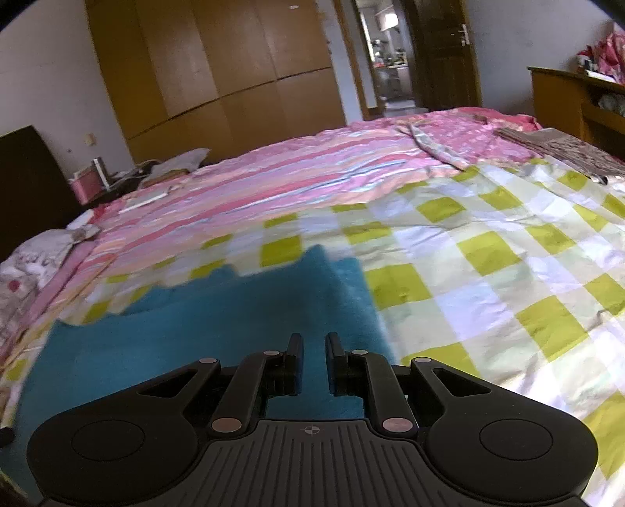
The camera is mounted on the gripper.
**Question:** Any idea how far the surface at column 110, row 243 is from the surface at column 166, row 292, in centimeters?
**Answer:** Roughly 53.0 cm in a straight line.

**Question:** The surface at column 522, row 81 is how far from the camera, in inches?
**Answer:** 49.6 in.

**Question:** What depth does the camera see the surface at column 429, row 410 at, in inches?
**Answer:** About 2.7 in.

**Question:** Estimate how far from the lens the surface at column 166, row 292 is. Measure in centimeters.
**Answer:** That's 33.5 cm.

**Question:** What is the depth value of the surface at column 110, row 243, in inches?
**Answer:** Close to 26.8 in.

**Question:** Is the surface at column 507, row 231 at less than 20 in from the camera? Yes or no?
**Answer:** yes

